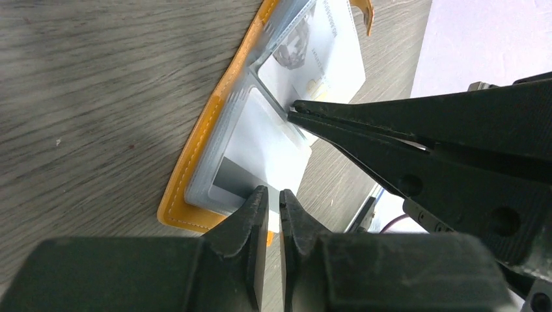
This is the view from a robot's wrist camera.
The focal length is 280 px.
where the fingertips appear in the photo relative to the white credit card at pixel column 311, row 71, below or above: below
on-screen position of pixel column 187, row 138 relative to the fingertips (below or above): above
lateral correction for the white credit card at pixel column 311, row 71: right
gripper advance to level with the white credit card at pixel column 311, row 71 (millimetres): 57
